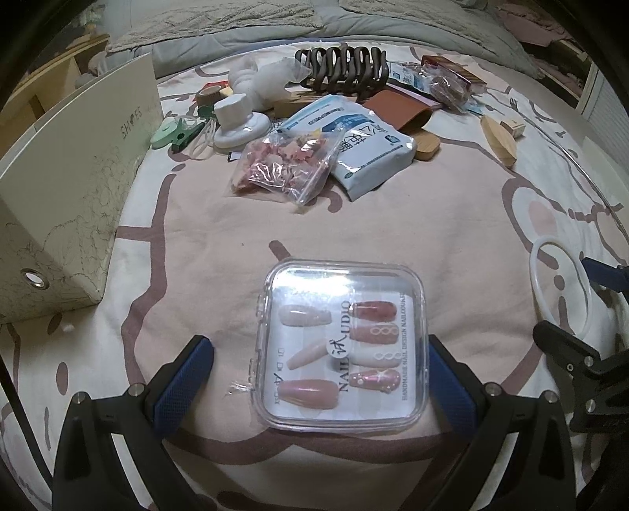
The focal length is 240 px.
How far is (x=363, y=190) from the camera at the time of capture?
13.8 cm

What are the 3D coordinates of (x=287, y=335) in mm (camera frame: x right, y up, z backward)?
(-11, -28, -100)

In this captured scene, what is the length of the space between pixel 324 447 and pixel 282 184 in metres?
0.137

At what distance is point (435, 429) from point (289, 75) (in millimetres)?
255

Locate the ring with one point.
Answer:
(533, 283)

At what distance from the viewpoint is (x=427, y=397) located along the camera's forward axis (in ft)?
0.272

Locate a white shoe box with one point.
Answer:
(79, 188)

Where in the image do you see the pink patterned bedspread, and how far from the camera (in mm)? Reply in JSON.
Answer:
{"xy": [220, 251], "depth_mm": 124}

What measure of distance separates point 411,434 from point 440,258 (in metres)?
0.086

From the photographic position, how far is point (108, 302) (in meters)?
0.110

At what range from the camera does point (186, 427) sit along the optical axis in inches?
3.15

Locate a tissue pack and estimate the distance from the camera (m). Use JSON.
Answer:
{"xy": [365, 145], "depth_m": 0.140}

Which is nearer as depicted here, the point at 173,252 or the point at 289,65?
the point at 173,252

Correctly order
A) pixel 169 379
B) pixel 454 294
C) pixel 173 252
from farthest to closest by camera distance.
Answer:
pixel 173 252 → pixel 454 294 → pixel 169 379

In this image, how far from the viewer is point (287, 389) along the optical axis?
89 millimetres

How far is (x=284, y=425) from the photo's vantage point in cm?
8.2

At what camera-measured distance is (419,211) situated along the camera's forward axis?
12.9 cm

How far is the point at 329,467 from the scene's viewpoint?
73 millimetres

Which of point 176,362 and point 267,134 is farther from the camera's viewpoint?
point 267,134

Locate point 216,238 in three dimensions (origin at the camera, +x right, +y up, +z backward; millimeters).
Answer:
(-54, 18, -128)
